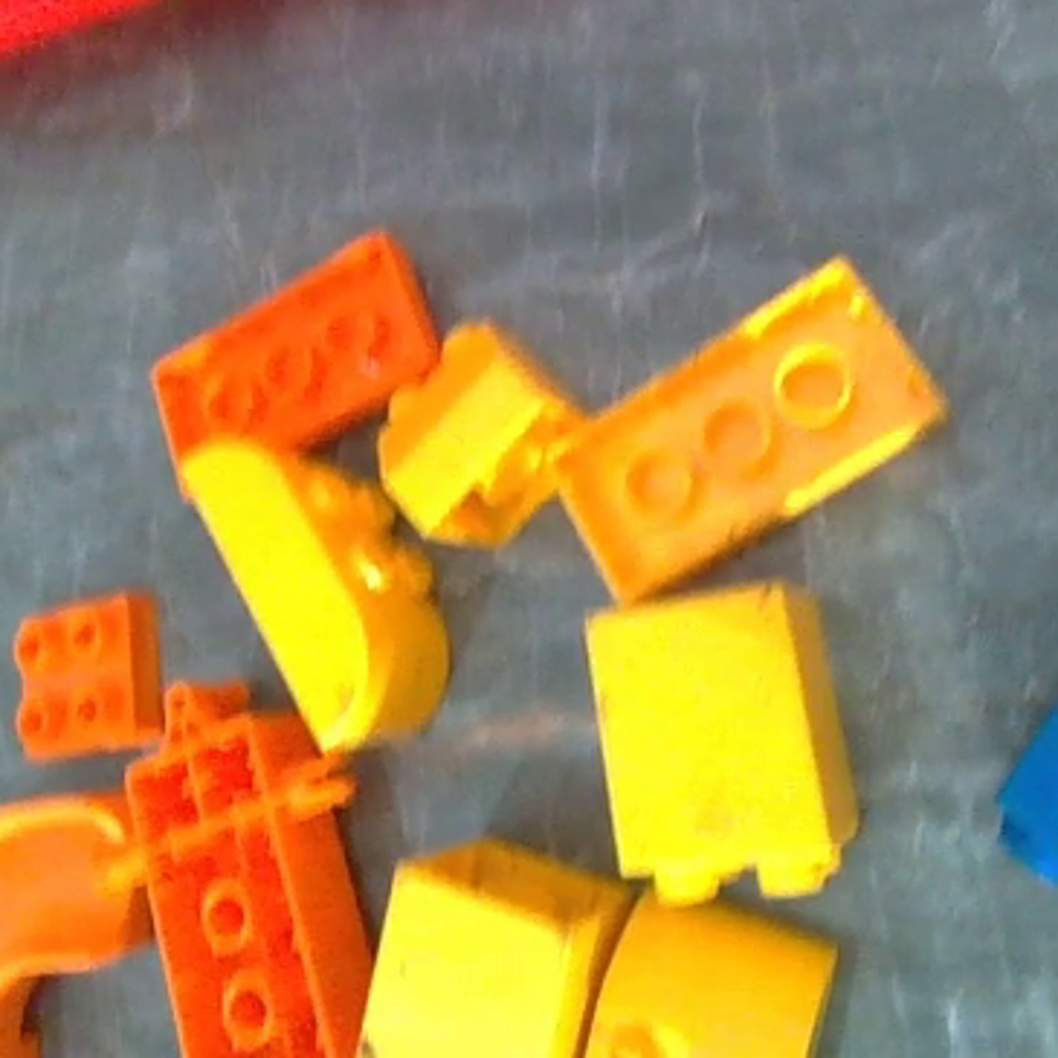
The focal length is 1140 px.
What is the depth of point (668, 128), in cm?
22.9
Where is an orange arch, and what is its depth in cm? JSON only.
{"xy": [7, 940], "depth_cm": 23.4}
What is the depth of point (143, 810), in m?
0.218
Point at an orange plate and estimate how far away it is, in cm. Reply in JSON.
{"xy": [256, 911], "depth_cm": 20.3}
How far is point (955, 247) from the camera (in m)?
0.200
